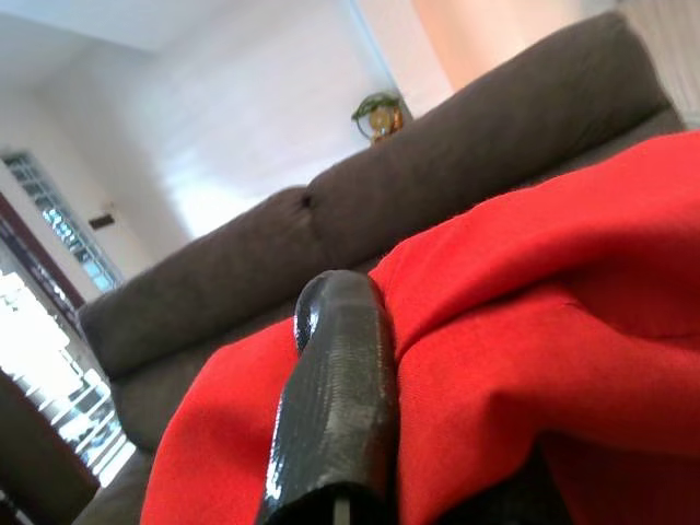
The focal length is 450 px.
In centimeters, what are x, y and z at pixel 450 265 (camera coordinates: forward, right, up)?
(7.3, 1.6, -0.1)

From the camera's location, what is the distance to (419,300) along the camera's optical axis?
70 millimetres

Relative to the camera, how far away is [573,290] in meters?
0.06

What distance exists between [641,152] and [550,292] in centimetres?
3.9

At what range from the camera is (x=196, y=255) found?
3.279 feet

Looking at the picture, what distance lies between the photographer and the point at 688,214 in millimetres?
59

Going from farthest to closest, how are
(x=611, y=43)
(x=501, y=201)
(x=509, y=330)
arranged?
1. (x=611, y=43)
2. (x=501, y=201)
3. (x=509, y=330)

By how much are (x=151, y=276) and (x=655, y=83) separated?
3.656 ft

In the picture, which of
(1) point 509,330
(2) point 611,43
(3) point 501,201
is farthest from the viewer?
(2) point 611,43

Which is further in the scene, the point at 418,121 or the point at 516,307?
the point at 418,121

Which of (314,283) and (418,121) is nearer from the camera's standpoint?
(314,283)

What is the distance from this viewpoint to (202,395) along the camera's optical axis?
3.63 inches

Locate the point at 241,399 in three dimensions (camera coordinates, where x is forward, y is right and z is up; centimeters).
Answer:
(9.0, -2.2, -2.8)

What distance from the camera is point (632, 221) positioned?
0.200 ft

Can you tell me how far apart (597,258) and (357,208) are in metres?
0.85

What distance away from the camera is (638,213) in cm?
6.2

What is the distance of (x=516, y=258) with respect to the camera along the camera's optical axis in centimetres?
6.3

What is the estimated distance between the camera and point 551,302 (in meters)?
0.06

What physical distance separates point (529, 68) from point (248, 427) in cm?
91.8

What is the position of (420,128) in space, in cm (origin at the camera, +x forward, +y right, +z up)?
(87.9, 14.0, 26.2)

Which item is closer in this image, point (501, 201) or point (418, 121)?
point (501, 201)

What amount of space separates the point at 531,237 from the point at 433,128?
853 millimetres
